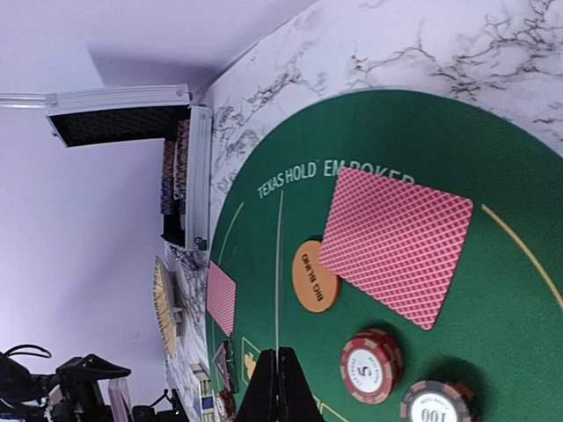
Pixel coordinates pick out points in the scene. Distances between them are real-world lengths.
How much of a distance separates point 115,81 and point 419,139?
55.0cm

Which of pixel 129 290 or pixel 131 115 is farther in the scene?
pixel 129 290

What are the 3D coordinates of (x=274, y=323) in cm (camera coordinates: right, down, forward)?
(0.0, 9.8, 24.9)

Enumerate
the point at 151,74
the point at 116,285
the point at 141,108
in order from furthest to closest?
the point at 116,285 → the point at 151,74 → the point at 141,108

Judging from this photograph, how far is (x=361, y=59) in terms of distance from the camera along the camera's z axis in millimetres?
171

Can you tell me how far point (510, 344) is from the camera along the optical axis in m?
0.087

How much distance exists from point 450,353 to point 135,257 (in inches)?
30.38

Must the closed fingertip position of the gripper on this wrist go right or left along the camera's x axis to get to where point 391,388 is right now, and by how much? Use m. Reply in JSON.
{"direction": "right", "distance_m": 0.058}

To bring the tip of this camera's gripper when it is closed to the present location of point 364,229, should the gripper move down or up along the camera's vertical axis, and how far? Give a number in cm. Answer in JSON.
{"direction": "up", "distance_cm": 4.0}

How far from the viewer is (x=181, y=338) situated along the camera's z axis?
1.930 feet

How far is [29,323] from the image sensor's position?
0.589 metres

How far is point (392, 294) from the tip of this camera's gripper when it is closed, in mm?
78

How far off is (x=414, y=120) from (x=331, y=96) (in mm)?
76

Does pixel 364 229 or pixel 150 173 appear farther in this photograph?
pixel 150 173

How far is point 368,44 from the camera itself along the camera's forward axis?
6.51 inches

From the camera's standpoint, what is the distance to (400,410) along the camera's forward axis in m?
0.118

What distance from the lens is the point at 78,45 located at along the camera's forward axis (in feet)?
1.055

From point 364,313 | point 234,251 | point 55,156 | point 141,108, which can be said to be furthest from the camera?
point 55,156

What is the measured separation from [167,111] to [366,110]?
1.219 ft

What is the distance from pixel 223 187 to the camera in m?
0.374

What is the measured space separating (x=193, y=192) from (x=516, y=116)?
37.4 centimetres

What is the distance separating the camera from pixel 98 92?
0.338m

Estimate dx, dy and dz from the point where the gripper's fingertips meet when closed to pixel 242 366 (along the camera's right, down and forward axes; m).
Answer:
(-0.037, 0.123, 0.212)

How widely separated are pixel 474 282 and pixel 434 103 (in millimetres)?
84

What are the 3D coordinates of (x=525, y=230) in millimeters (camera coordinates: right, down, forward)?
(96, 8, 88)

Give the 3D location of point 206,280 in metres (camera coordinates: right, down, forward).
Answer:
(-0.098, 0.103, 0.423)

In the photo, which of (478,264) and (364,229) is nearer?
(478,264)
